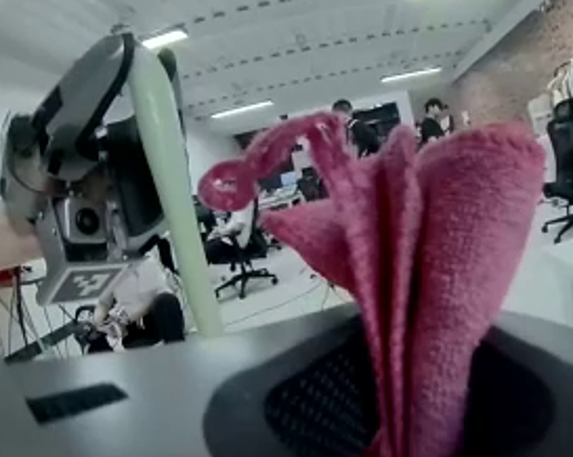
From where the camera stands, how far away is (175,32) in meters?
2.662

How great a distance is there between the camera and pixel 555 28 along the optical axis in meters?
2.098

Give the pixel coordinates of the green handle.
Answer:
(177, 204)

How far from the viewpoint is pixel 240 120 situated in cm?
620.1

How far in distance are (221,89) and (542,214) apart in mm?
5434

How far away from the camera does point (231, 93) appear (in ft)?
19.043

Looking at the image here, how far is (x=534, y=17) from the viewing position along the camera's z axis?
94.09 inches

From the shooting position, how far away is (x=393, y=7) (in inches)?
124.06

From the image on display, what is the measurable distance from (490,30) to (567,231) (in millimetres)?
3751

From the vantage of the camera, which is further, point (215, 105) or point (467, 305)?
point (215, 105)

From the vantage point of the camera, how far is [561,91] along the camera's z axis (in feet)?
6.207

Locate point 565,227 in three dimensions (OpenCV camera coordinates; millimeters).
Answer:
(2183, 120, 1913)

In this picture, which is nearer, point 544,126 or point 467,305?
point 467,305

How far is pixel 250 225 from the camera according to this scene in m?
3.359

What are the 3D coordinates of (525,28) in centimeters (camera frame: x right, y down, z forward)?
(286.7, -247.8, 262.0)

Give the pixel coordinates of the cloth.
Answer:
(416, 219)

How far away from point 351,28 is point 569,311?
14.452 feet

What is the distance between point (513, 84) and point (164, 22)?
183.36 inches
